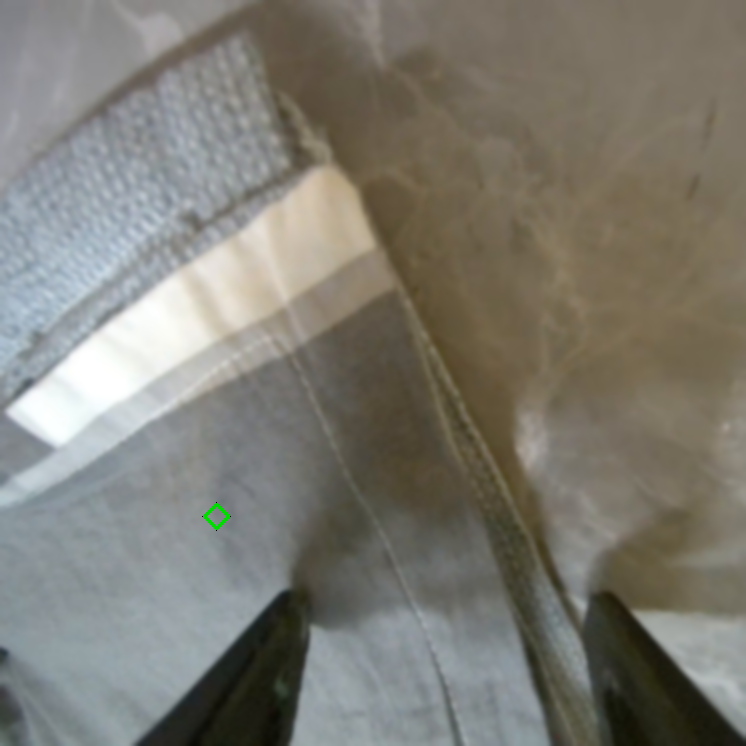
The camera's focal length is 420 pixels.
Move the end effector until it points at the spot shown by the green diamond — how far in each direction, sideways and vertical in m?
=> left: 0.052 meters, up: 0.016 meters
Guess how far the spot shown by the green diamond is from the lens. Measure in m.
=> 0.099 meters
